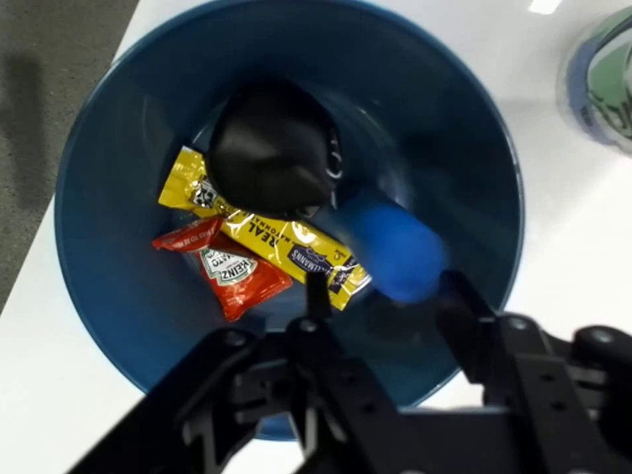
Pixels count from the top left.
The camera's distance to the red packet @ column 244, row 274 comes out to 9.4 inches.
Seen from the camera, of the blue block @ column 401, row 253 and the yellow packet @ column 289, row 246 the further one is the yellow packet.
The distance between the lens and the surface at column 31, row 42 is 40.3 inches.
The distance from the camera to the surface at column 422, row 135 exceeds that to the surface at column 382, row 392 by 4.6 inches.
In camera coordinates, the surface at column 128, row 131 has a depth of 7.4 inches.
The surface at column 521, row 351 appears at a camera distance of 4.3 inches.
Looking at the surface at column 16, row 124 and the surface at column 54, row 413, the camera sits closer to the surface at column 54, row 413.
